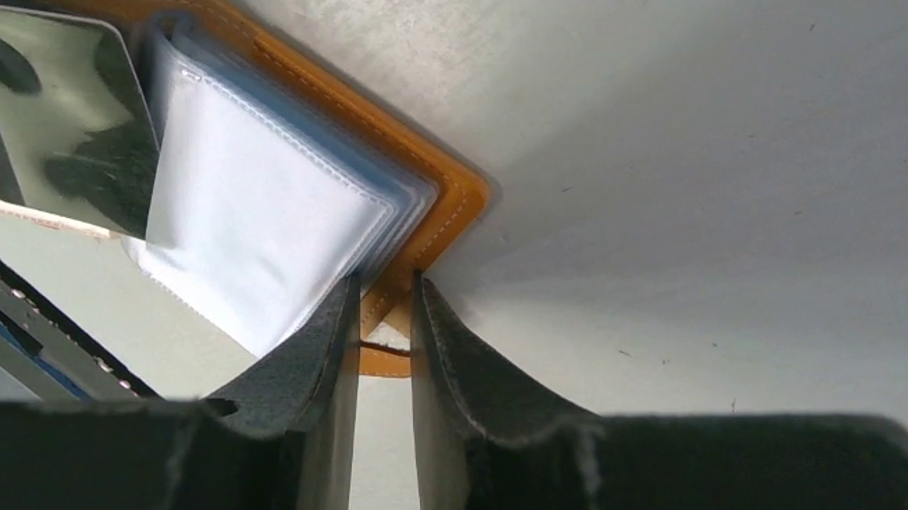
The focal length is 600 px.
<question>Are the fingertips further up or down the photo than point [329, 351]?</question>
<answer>Up</answer>
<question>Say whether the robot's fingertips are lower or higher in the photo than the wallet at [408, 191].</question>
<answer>Lower</answer>
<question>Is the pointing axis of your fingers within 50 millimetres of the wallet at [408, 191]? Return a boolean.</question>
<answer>True</answer>
